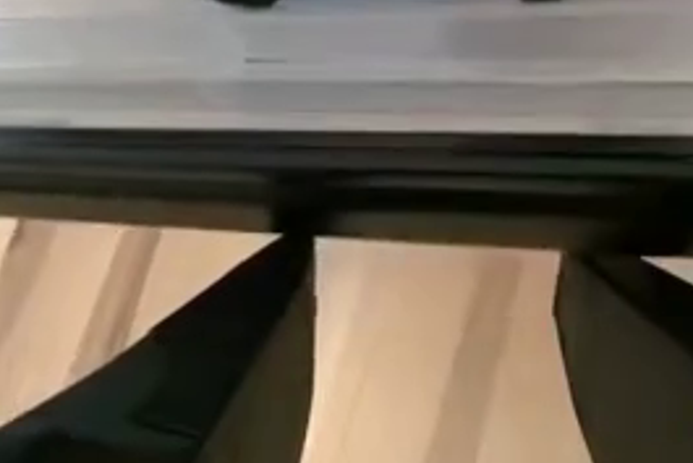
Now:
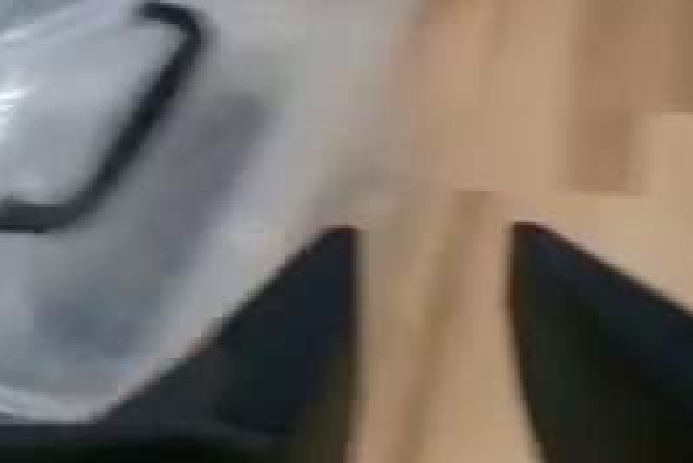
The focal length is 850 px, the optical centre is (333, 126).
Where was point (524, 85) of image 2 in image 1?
out of view
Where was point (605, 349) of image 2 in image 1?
on the gripper
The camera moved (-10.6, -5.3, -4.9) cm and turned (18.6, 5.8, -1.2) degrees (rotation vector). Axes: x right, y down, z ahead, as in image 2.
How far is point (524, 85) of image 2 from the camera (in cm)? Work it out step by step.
Match in image 1: out of view, so can't triangulate
Depth by eye: about 45.5 cm
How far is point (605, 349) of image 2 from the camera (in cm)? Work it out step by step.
Match in image 1: it moves with the camera, so can't triangulate
Depth by eye: about 7.8 cm
